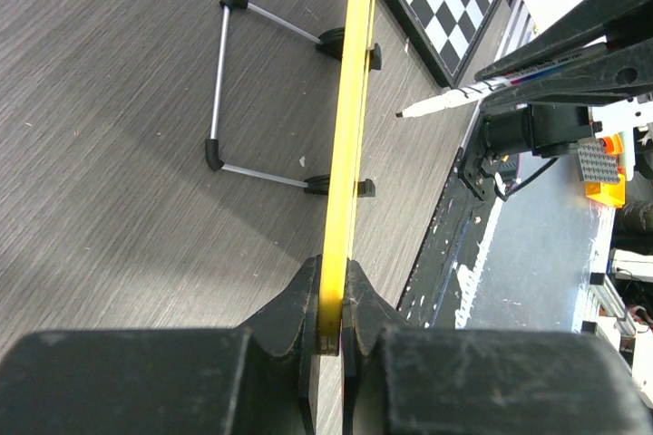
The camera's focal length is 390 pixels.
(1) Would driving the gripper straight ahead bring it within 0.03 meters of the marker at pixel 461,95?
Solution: No.
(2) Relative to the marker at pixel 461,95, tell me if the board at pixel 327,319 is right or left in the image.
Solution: Left.
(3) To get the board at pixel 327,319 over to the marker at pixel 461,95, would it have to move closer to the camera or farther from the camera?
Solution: Farther.
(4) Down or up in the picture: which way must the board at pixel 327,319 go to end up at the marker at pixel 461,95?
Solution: Up.
